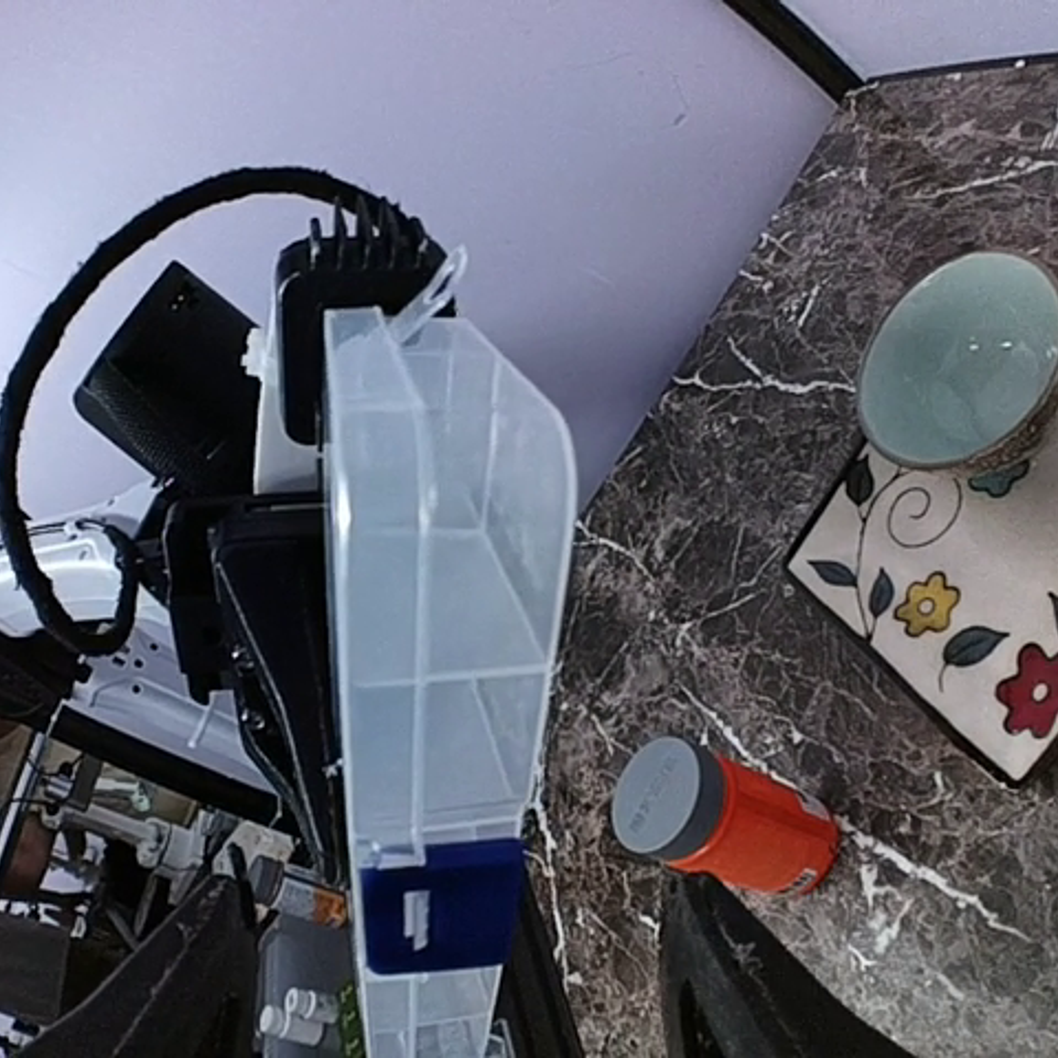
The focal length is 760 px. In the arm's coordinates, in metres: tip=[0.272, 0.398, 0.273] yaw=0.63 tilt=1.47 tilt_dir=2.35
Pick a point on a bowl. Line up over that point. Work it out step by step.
Bowl: pixel (964, 380)
Spot straight below the gripper: (458, 914)
Error right in the image ≈ 0.119 m
Error up in the image ≈ 0.248 m
Image right, in the arm's axes = (cos(yaw), sin(yaw)) = (cos(0.63), sin(0.63)) = (0.808, 0.589)
Image up, in the arm's axes = (-sin(yaw), cos(yaw)) = (-0.589, 0.808)
Move = error right × image right + error up × image up = 0.119 × (0.808, 0.589) + 0.248 × (-0.589, 0.808) = (-0.050, 0.270) m
Target = tip + move = (0.272, 0.398) + (-0.050, 0.270) = (0.222, 0.668) m
Distance to move = √((-0.050)² + 0.270²) = 0.275 m
Lined up already (within 0.02 m)? 0.275 ≥ 0.02, so no
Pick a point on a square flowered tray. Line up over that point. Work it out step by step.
Square flowered tray: pixel (1001, 589)
Spot straight below the gripper: (458, 914)
Error right in the image ≈ 0.064 m
Error up in the image ≈ 0.165 m
Image right, in the arm's axes = (cos(yaw), sin(yaw)) = (cos(0.63), sin(0.63)) = (0.808, 0.589)
Image up, in the arm's axes = (-sin(yaw), cos(yaw)) = (-0.589, 0.808)
Move = error right × image right + error up × image up = 0.064 × (0.808, 0.589) + 0.165 × (-0.589, 0.808) = (-0.045, 0.171) m
Target = tip + move = (0.272, 0.398) + (-0.045, 0.171) = (0.227, 0.569) m
Distance to move = √((-0.045)² + 0.171²) = 0.177 m
Lined up already (within 0.02 m)? 0.177 ≥ 0.02, so no
